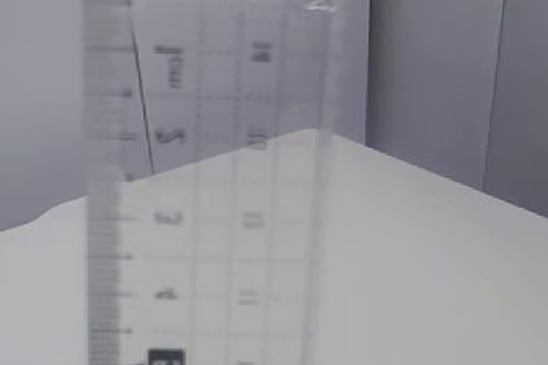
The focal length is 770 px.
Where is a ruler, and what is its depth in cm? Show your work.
Location: (214, 60)
Endpoints: (88, 320), (311, 320)
Span in the image = 311 - 88 = 223 px
Real span ~ 3.1 cm
Distance = focal length * real span / span in the image = 770 * 3.1 / 223 = 10.7 cm
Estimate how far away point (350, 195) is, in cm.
91.3
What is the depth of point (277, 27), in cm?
10.0
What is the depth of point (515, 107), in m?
1.076
